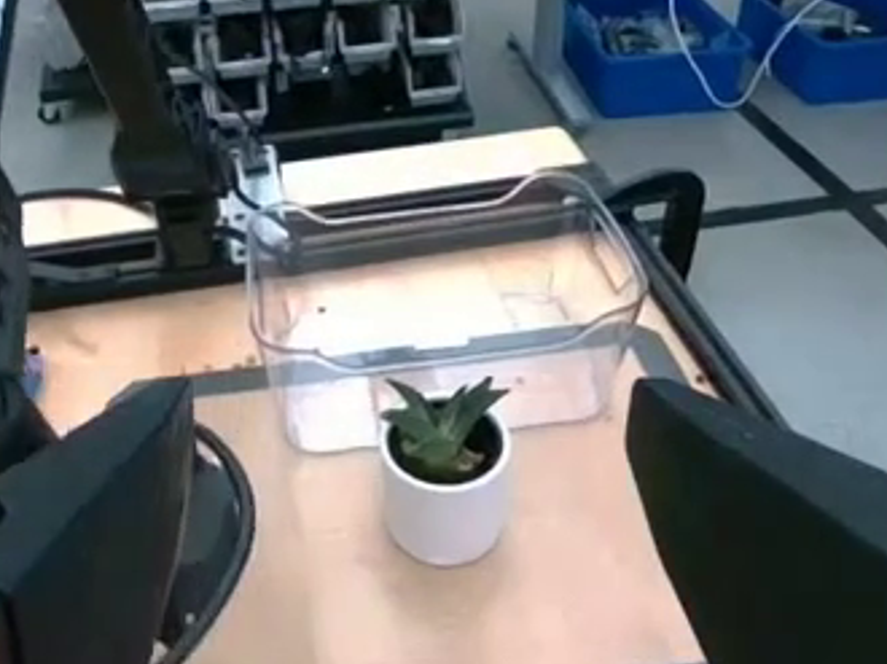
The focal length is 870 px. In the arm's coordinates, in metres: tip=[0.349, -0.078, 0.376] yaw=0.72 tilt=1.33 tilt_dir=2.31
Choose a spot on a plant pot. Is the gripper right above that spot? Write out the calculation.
Plant pot: at (447, 517)
Going straight down, the gripper lands: below the image
Error right in the image ≈ 0.031 m
Error up in the image ≈ 0.244 m
Image right, in the arm's axes = (cos(yaw), sin(yaw)) = (cos(0.72), sin(0.72)) = (0.752, 0.659)
Image up, in the arm's axes = (-sin(yaw), cos(yaw)) = (-0.659, 0.752)
Move = error right × image right + error up × image up = 0.031 × (0.752, 0.659) + 0.244 × (-0.659, 0.752) = (-0.137, 0.204) m
Target = tip + move = (0.349, -0.078) + (-0.137, 0.204) = (0.212, 0.126) m
Distance to move = √((-0.137)² + 0.204²) = 0.246 m
Lined up (within 0.02 m)? 0.246 ≥ 0.02, so no
